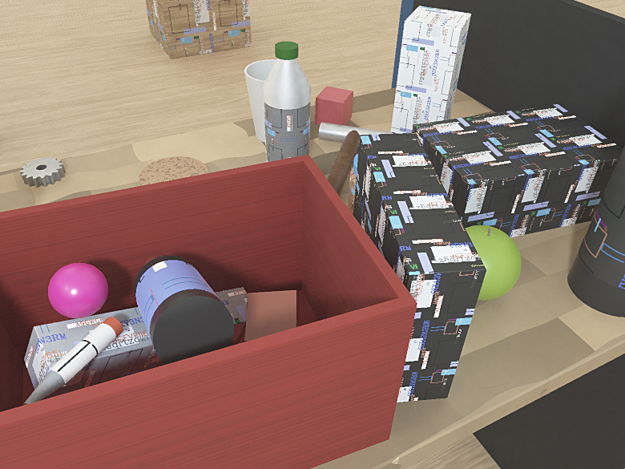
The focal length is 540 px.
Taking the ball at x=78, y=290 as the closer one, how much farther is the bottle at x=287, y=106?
The bottle at x=287, y=106 is farther by 11.9in.
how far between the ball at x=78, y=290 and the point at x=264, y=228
Approximately 7.2in.
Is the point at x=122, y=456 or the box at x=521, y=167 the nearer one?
The point at x=122, y=456.
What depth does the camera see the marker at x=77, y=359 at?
Somewhere near 15.0in.
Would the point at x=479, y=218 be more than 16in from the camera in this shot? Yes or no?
yes
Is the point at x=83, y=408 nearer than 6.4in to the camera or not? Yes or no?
no
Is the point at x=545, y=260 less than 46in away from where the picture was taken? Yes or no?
yes
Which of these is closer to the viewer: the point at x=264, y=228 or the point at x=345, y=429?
The point at x=345, y=429 is nearer.
